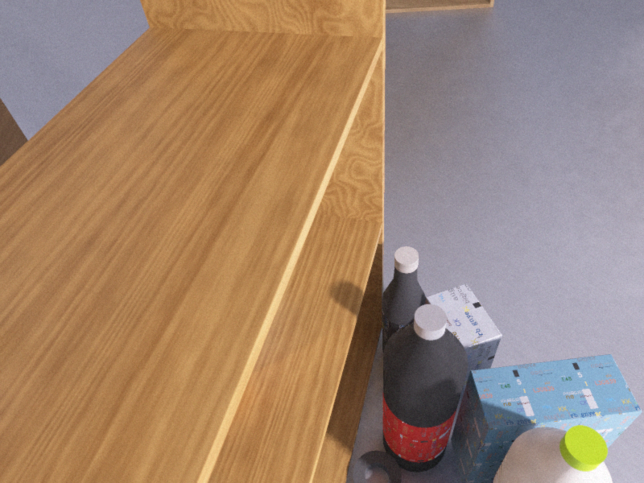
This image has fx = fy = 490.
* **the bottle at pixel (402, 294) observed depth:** 65.2 centimetres
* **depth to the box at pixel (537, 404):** 50.5 centimetres
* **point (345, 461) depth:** 67.1 centimetres
